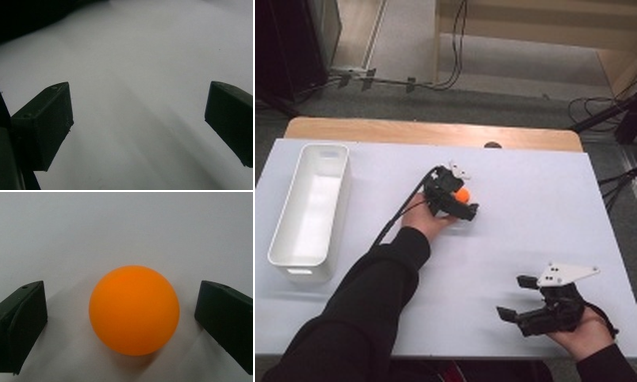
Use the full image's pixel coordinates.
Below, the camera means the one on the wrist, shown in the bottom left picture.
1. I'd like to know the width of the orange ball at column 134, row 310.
I'd put it at 4 centimetres.
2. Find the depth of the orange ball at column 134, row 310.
The camera is 7 centimetres from the orange ball at column 134, row 310.
